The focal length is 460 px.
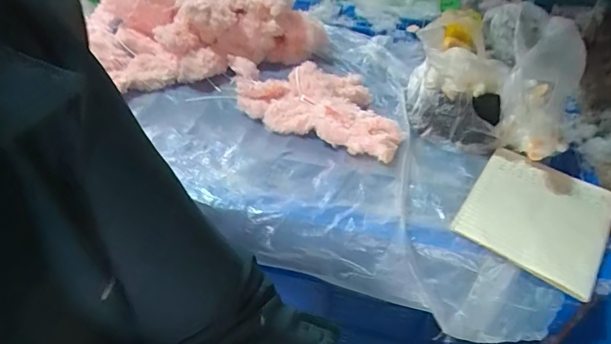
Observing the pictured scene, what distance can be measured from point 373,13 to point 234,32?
0.293 m

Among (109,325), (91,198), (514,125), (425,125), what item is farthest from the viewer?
(425,125)

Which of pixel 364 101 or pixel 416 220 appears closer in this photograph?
pixel 416 220

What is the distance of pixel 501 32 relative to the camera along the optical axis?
2.714ft

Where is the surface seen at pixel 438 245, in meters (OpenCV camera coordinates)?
(0.171, 0.095, 0.587)

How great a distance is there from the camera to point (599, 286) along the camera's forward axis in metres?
0.551

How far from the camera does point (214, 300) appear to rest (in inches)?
11.04

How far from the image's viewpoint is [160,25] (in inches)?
31.94

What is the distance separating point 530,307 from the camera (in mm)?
547

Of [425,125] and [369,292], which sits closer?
[369,292]

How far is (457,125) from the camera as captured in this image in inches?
27.13

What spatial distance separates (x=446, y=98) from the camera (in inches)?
27.67

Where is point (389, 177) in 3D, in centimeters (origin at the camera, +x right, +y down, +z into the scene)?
(12.3, 0.8, 66.4)

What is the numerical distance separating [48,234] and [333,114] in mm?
532

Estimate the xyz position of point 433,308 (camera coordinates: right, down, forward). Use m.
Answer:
(0.164, 0.173, 0.581)

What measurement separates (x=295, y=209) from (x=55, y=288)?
420 millimetres

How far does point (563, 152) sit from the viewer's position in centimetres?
66.9

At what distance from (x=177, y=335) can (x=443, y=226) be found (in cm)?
41.3

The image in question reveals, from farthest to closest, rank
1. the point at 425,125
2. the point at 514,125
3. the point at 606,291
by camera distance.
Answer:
the point at 425,125 → the point at 514,125 → the point at 606,291

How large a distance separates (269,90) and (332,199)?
21.7cm

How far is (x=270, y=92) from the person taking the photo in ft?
2.394

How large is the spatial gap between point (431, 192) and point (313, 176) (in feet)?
0.550

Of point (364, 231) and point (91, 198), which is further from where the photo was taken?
point (364, 231)
